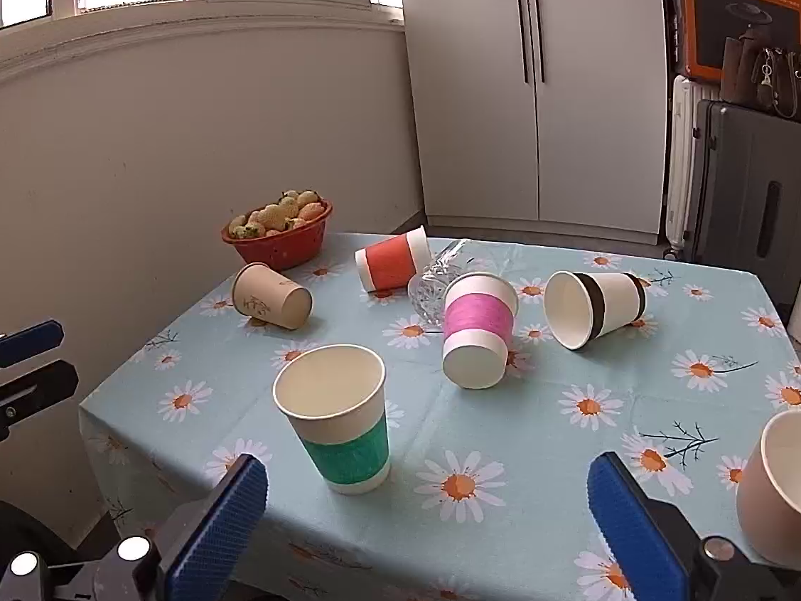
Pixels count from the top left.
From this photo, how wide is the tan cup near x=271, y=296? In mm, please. 62
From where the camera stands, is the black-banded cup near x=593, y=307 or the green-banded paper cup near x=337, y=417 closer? green-banded paper cup
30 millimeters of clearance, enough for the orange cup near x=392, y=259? no
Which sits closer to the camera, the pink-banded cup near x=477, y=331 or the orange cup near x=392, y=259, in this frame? pink-banded cup
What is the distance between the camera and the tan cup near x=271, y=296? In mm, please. 483
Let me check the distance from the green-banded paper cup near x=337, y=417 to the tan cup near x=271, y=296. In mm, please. 281
